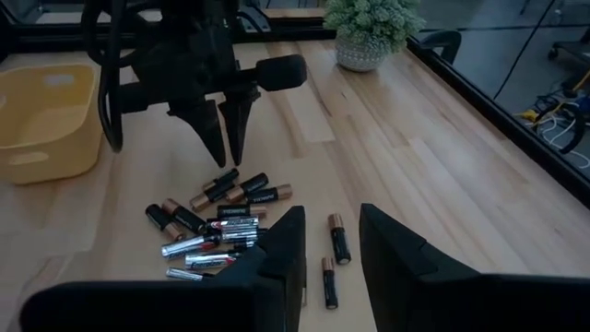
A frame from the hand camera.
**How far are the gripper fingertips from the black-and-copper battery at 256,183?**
Close to 22.2 cm.

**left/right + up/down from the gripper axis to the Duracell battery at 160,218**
It's 14.0 cm left and 8.8 cm down in the gripper's frame.

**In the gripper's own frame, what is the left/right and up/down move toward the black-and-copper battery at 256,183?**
Move 5.5 cm left and 7.4 cm down.

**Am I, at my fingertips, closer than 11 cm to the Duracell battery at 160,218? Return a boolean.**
False

